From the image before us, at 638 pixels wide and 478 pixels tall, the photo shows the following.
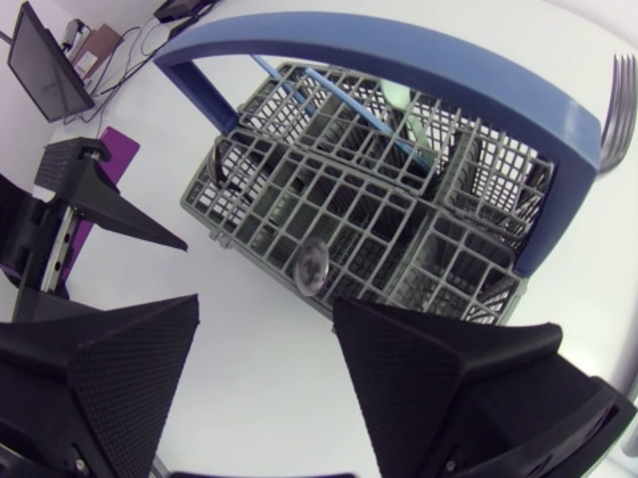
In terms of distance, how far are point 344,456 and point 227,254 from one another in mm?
244

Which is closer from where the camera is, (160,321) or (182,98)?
(160,321)

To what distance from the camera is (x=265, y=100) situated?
20.9 centimetres

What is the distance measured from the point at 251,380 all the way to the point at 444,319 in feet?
0.810

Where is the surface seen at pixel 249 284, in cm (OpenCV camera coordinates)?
(-7.1, 4.8, 30.5)

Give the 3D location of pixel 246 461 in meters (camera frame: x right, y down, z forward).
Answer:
(-0.062, 0.227, 0.239)

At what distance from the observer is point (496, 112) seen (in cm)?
5.4

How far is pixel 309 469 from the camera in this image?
220 millimetres

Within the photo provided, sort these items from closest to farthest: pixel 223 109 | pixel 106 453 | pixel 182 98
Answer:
pixel 106 453, pixel 223 109, pixel 182 98

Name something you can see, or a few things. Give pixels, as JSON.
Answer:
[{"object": "fork", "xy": [618, 98]}]

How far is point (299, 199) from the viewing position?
6.67 inches

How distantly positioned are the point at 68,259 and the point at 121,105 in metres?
0.668

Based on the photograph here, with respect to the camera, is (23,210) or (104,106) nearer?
(23,210)

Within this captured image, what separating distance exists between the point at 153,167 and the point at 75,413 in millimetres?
492

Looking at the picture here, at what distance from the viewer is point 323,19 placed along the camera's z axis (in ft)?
0.225

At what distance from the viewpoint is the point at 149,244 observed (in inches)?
14.94

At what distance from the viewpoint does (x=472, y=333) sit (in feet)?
0.198

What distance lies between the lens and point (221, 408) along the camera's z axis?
0.876ft
